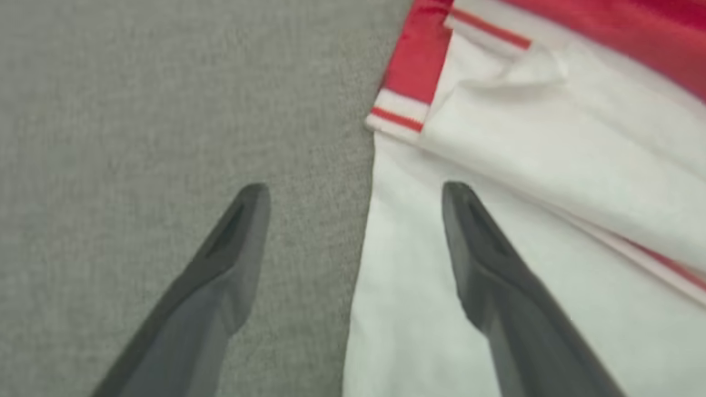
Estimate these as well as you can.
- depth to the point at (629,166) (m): 0.150
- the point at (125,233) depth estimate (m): 0.160
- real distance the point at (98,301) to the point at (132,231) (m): 0.026
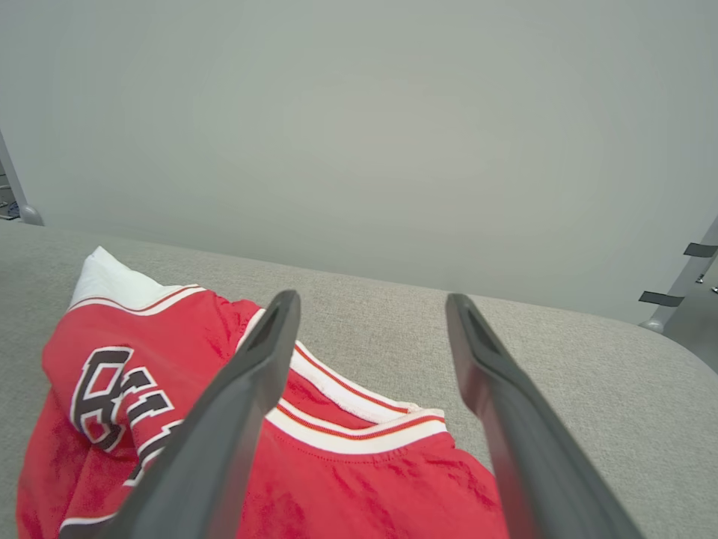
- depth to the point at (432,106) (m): 0.495
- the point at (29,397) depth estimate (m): 0.223
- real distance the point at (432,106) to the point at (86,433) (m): 0.496
